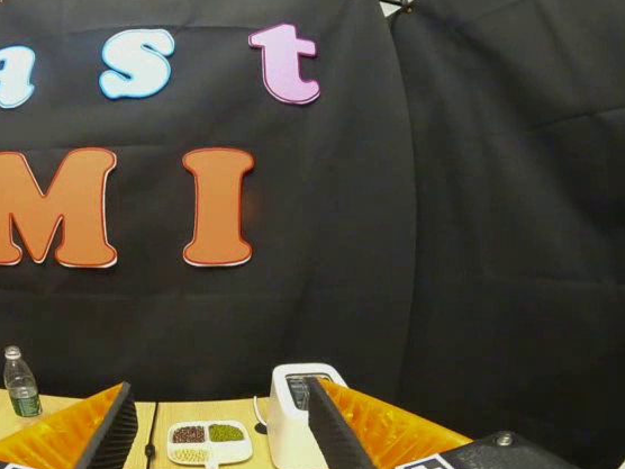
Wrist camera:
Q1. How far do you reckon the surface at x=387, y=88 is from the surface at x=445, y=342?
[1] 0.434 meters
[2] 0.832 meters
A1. 2

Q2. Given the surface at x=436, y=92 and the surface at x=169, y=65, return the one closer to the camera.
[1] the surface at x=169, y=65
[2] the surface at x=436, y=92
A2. 1

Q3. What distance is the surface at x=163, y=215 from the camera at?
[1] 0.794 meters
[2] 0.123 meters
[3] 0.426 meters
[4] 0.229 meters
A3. 1

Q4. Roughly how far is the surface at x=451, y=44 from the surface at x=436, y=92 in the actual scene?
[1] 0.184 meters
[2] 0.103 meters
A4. 1

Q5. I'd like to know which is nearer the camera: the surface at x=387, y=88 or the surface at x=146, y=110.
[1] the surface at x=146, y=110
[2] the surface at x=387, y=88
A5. 1

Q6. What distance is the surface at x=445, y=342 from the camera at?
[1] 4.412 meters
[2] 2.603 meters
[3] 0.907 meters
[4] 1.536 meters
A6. 3

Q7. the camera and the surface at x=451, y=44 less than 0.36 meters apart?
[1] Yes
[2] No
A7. 2

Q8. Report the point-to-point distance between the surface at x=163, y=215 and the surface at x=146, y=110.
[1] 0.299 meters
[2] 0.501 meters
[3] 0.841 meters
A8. 1

